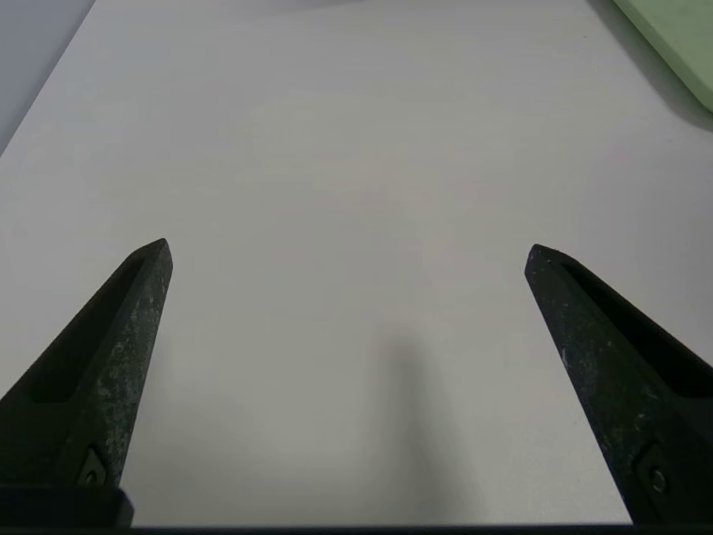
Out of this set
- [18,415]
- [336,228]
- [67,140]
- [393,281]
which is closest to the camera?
[18,415]

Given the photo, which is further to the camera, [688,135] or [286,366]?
[688,135]

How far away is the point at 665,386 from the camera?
82mm

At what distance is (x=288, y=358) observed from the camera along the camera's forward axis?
198 mm

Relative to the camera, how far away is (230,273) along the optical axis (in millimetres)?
229

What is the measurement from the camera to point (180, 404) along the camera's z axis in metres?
0.190

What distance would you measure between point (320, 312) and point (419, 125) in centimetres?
13.4

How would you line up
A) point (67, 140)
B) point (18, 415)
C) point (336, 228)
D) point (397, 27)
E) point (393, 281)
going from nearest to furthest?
point (18, 415), point (393, 281), point (336, 228), point (67, 140), point (397, 27)

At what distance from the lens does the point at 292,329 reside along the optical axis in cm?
20.6

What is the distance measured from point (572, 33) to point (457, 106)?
100 millimetres

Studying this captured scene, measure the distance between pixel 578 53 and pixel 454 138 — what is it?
10.6 centimetres

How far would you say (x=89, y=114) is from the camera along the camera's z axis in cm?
33.7

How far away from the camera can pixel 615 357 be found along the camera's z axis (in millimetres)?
92

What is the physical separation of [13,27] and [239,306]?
1.087 ft

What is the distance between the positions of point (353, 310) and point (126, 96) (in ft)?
0.869

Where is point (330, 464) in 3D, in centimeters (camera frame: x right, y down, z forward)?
(-0.9, 7.0, 17.0)

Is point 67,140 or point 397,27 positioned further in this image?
point 397,27

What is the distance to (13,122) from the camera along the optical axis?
0.343m

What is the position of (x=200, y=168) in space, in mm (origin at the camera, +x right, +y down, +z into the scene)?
(-94, -60, 281)

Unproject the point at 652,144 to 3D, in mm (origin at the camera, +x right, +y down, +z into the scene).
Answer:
(144, -60, 248)

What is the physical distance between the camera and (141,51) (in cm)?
38.7

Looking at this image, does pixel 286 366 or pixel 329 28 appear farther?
pixel 329 28

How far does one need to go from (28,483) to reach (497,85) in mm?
300
